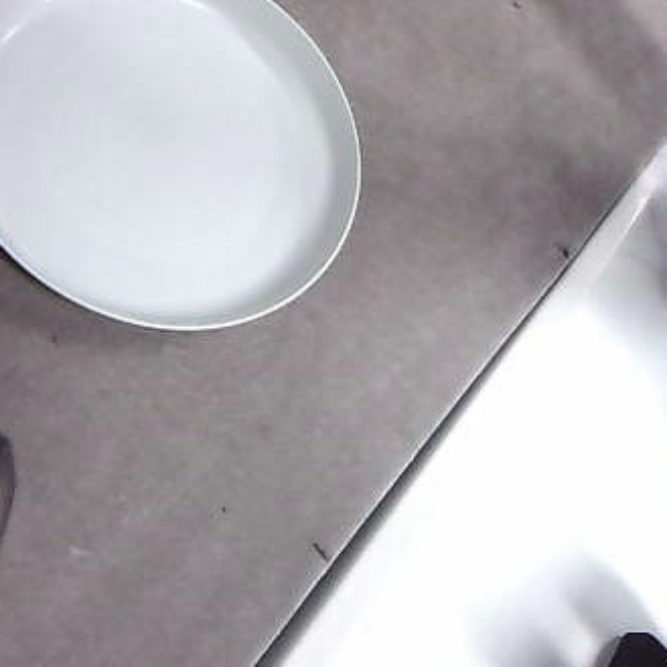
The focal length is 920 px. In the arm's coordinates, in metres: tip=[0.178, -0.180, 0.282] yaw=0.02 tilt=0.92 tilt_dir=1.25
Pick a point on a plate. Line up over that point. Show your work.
Plate: at (159, 128)
Going straight down, the gripper lands at: (70, 624)
Offset right in the image ≈ 0.008 m
Offset up in the image ≈ 0.209 m
Image right, in the arm's axes = (cos(yaw), sin(yaw)) = (cos(0.02), sin(0.02)) = (1.000, 0.020)
Image up, in the arm's axes = (-sin(yaw), cos(yaw)) = (-0.020, 1.000)
Move = offset right × image right + offset up × image up = 0.008 × (1.000, 0.020) + 0.209 × (-0.020, 1.000) = (0.004, 0.209) m
New position = tip + move = (0.178, -0.180) + (0.004, 0.209) = (0.182, 0.029) m
Distance to move = √(0.004² + 0.209²) = 0.209 m
Lined up already (within 0.02 m)? 0.209 ≥ 0.02, so no
